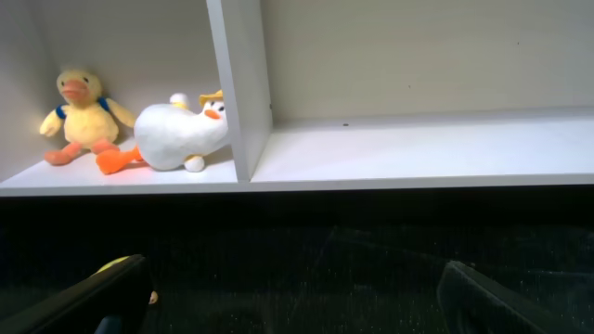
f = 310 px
(1) What's the depth of the yellow plush duck at pixel 89,109 in this frame?
Solution: 16.1 inches
(2) The yellow plush duck at pixel 89,109 left of the gripper?
Solution: yes
